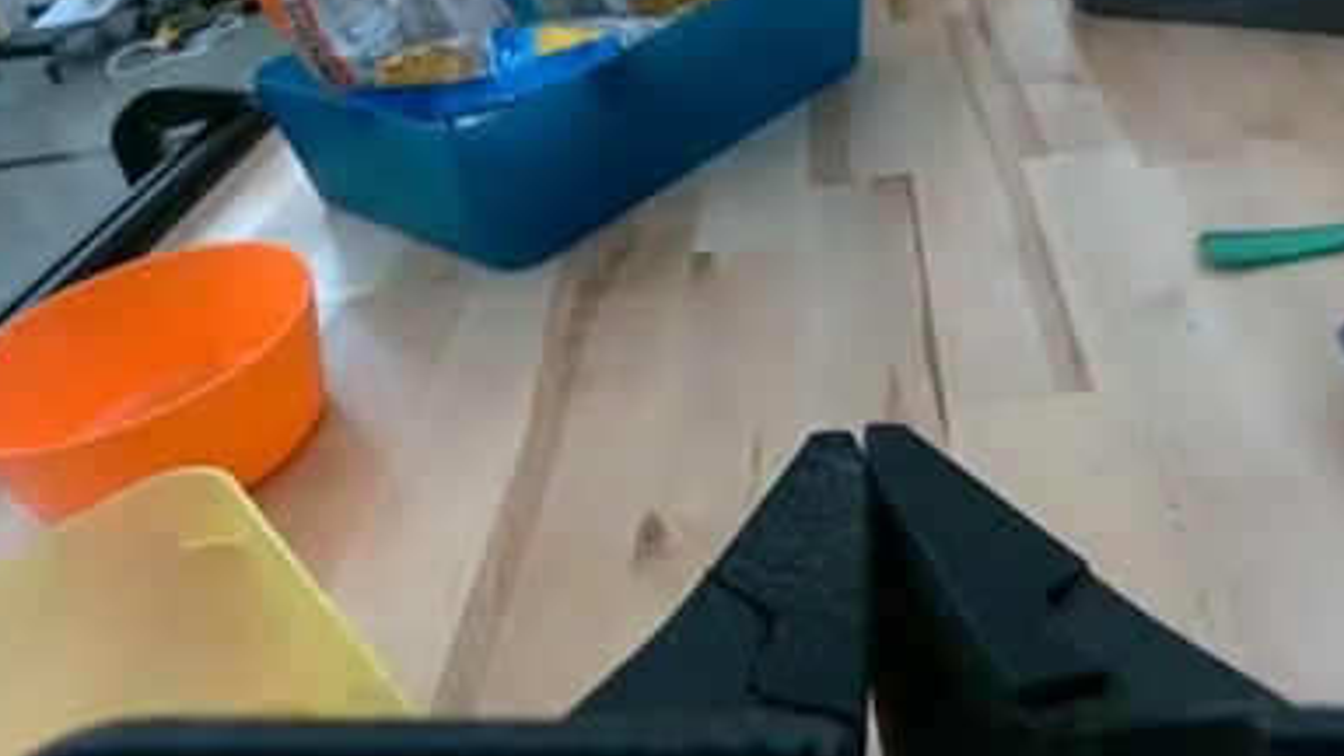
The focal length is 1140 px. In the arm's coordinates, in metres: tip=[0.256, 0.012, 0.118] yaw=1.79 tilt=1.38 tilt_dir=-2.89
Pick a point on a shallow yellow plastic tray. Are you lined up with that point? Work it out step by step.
Shallow yellow plastic tray: pixel (5, 652)
Going straight down, the gripper lands: below the image
Error right in the image ≈ -0.189 m
Error up in the image ≈ 0.082 m
Image right, in the arm's axes = (cos(yaw), sin(yaw)) = (cos(1.79), sin(1.79)) = (-0.217, 0.976)
Image up, in the arm's axes = (-sin(yaw), cos(yaw)) = (-0.976, -0.217)
Move = error right × image right + error up × image up = -0.189 × (-0.217, 0.976) + 0.082 × (-0.976, -0.217) = (-0.039, -0.202) m
Target = tip + move = (0.256, 0.012) + (-0.039, -0.202) = (0.217, -0.190) m
Length of the move = √((-0.039)² + (-0.202)²) = 0.206 m
Lined up (within 0.02 m)? 0.206 ≥ 0.02, so no
